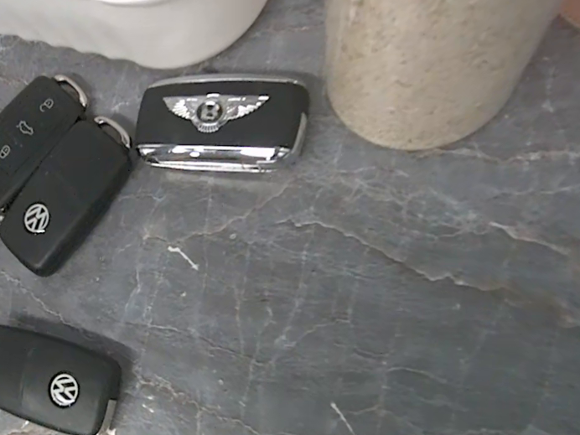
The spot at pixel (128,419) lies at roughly 214 mm from the camera.
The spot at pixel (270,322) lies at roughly 222 mm from the camera.
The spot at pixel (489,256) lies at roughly 225 mm from the camera.
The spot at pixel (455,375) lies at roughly 214 mm from the camera.
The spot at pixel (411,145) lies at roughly 232 mm from the camera.
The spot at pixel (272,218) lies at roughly 235 mm from the camera.
